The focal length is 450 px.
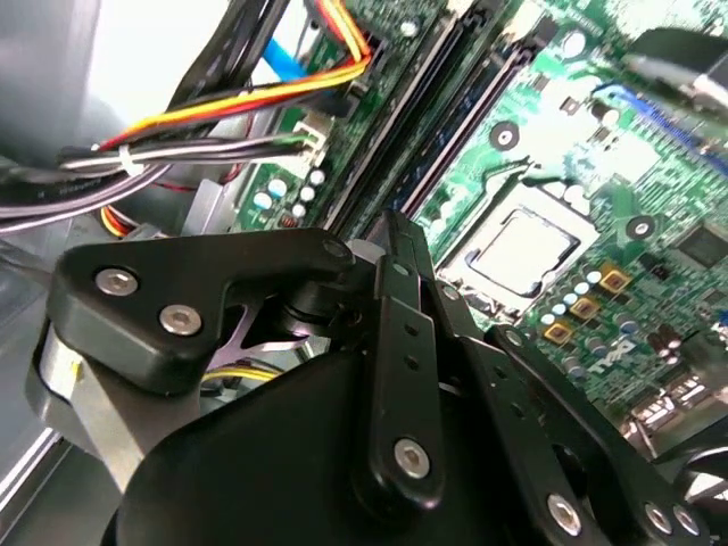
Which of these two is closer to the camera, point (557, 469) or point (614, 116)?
point (557, 469)

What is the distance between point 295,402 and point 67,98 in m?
0.209

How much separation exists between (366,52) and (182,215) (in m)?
0.133

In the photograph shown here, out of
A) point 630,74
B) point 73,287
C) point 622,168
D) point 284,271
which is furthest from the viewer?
point 622,168

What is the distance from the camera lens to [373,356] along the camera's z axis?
8.1 centimetres

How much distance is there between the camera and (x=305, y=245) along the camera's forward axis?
4.36 inches

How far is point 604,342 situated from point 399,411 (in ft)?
0.643

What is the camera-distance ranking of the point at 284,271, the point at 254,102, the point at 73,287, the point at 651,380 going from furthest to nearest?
the point at 651,380 → the point at 254,102 → the point at 284,271 → the point at 73,287

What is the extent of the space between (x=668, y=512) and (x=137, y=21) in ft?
0.765

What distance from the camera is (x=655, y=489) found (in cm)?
8.4

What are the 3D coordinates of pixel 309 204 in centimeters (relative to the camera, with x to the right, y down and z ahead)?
(-2.3, -2.9, 19.6)

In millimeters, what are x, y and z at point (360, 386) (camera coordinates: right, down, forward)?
(0, 20, 79)

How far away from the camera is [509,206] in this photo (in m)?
0.192

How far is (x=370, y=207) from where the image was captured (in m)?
0.197

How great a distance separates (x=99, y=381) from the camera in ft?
0.224

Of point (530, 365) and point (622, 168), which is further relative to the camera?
point (622, 168)

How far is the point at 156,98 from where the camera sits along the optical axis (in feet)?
0.658

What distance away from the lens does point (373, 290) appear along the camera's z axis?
0.366 feet

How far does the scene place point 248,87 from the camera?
13.3cm

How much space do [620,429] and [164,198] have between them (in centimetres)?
27.6

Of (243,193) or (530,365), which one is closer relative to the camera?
(530,365)

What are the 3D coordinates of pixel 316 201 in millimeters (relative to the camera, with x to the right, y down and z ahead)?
(-20, -29, 194)

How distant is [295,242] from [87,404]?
0.055 m
